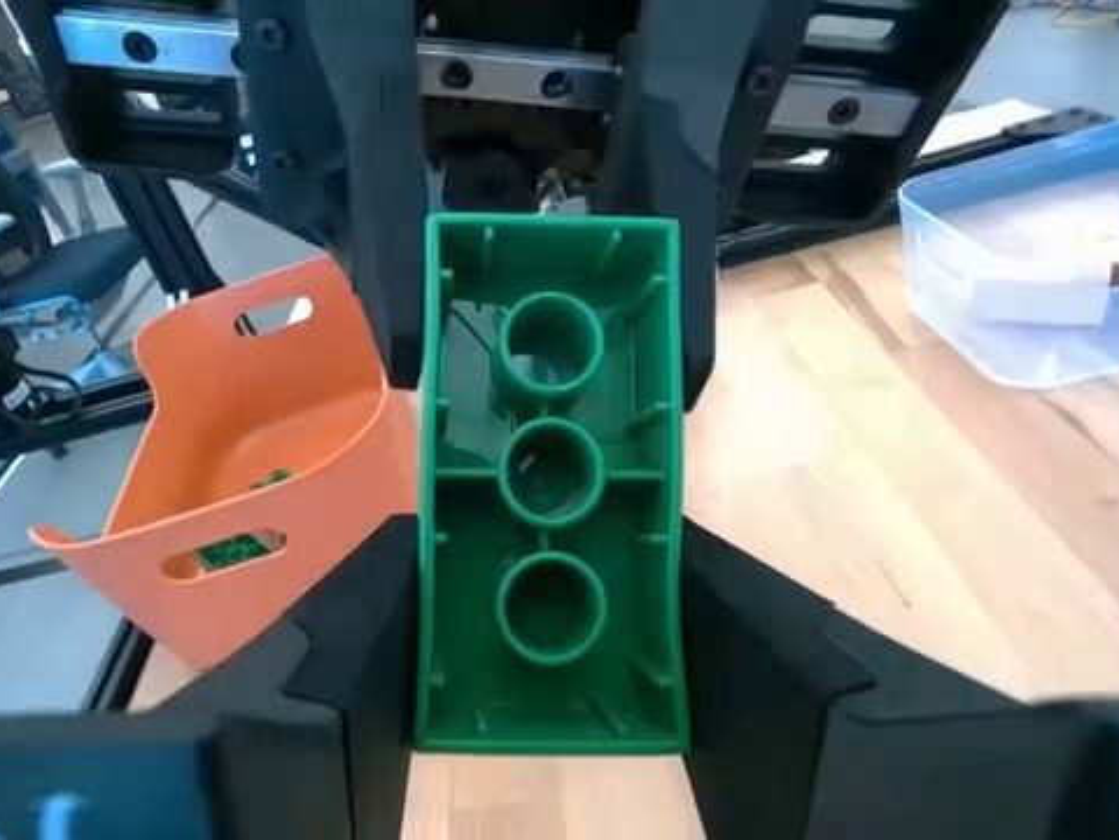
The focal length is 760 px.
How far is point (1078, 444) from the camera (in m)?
0.37
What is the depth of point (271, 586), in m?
0.35
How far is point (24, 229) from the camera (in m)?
2.46
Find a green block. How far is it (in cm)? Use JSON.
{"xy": [553, 675], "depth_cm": 9.4}
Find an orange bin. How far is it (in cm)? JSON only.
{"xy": [252, 430], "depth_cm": 58.3}
